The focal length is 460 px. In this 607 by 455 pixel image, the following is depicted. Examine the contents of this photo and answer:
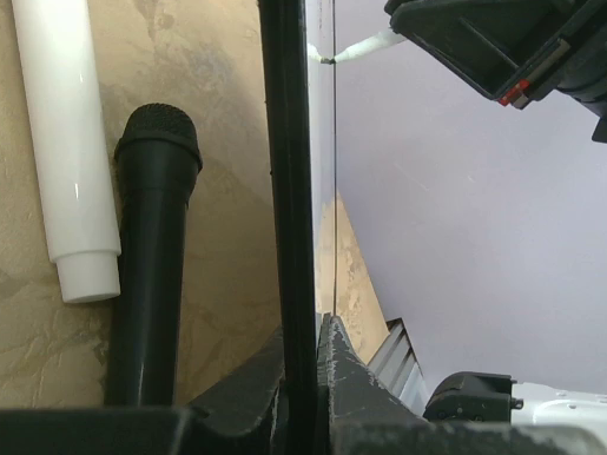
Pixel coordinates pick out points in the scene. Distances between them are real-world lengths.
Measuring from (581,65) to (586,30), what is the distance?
0.096ft

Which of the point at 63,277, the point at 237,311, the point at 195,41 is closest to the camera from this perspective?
the point at 63,277

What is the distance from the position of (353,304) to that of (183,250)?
12.74 inches

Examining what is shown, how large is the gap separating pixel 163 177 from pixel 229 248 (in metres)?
0.111

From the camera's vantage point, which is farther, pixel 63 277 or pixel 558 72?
pixel 558 72

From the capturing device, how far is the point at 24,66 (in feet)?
0.789

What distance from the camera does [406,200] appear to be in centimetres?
65.2

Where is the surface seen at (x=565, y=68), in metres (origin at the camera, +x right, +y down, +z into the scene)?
(0.152, -0.092, 0.258)

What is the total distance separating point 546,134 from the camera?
0.569 metres

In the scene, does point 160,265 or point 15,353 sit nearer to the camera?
point 15,353

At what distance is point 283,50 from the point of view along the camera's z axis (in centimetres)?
6.4

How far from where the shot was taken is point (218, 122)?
416 mm

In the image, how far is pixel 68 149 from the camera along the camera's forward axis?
23.0 cm

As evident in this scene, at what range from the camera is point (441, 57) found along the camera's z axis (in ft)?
0.872

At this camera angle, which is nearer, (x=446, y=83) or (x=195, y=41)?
(x=195, y=41)

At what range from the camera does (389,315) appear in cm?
68.4

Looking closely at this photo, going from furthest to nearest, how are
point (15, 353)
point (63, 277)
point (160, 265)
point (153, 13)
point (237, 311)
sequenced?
point (153, 13), point (237, 311), point (160, 265), point (63, 277), point (15, 353)

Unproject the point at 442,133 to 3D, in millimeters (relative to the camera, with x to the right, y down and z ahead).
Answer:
(190, -127, 620)

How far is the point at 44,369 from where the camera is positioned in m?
0.207

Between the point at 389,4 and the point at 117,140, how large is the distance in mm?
184

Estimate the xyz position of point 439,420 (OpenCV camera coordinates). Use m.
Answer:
(0.105, 0.149, 0.340)

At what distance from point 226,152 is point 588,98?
0.283 meters

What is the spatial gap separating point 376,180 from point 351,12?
23.4 cm
